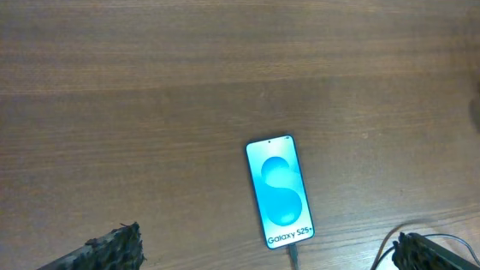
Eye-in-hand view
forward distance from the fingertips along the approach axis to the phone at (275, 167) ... 0.287m
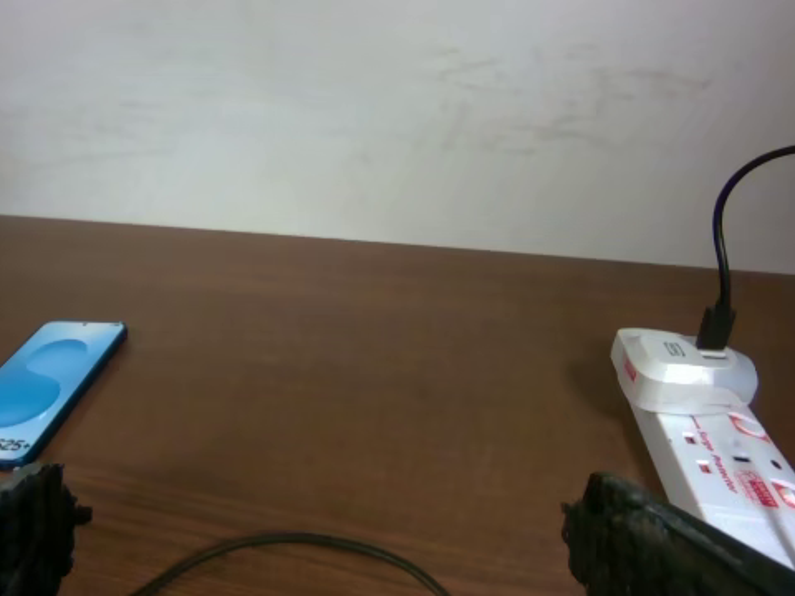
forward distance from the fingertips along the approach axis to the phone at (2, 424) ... 0.209m
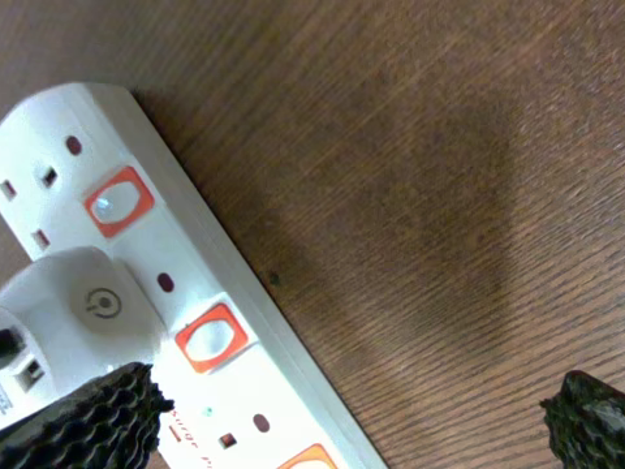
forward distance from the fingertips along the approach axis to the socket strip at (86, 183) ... 0.065m
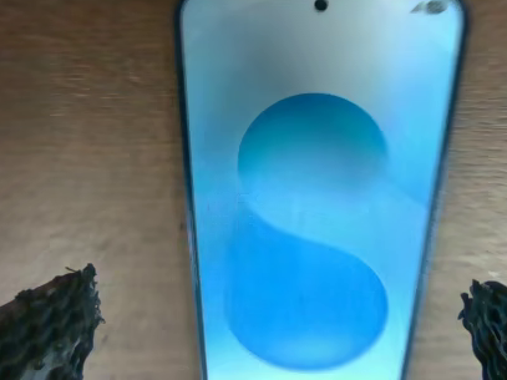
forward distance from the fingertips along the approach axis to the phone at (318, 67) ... 0.038m
